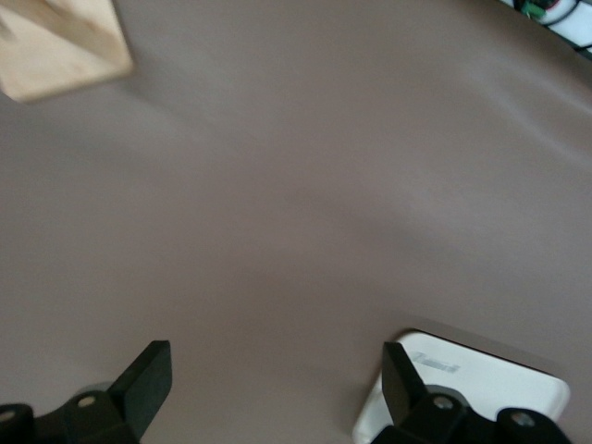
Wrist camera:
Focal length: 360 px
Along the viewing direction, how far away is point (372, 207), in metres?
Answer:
0.505
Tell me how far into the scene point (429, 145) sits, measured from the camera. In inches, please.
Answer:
19.4
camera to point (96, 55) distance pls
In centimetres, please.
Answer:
43.9
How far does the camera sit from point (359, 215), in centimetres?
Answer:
50.6
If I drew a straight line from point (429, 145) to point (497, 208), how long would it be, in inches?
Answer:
5.5
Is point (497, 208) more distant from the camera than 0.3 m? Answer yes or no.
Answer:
Yes.
